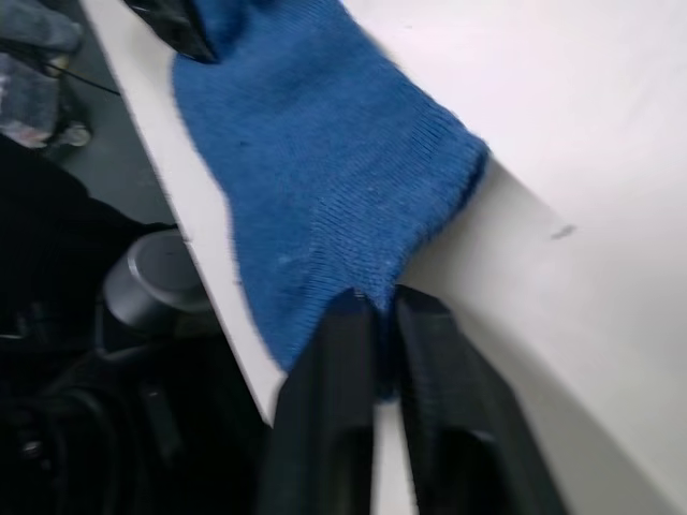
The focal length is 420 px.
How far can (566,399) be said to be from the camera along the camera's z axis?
99mm

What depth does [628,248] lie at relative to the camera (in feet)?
0.33

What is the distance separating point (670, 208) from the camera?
9.8cm

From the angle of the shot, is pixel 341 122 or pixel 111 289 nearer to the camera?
pixel 341 122

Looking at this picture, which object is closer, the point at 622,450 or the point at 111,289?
the point at 622,450

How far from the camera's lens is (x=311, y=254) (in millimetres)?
114

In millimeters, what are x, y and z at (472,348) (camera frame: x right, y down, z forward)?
(23, 16, 72)

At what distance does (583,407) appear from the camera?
97mm

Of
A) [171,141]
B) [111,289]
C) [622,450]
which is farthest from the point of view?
[111,289]

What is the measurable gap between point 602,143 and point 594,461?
78mm

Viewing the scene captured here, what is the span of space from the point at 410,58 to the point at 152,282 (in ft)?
0.85

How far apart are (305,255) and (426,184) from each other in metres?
0.04

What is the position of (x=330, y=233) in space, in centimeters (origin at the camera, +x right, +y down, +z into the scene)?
(-0.3, -0.6, 11.3)

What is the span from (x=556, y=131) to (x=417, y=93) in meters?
0.04

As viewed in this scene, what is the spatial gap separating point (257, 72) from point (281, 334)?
3.84 inches

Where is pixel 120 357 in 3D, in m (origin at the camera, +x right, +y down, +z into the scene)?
(-0.151, 0.069, 0.285)

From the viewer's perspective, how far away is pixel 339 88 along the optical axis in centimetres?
13.7

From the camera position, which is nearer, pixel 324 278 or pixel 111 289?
pixel 324 278

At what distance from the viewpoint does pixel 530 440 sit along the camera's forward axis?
0.200ft

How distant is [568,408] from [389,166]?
0.08m

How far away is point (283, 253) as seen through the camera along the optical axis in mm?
122

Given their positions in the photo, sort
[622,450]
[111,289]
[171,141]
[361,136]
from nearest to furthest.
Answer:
[622,450] → [361,136] → [171,141] → [111,289]

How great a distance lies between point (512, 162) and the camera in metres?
0.11
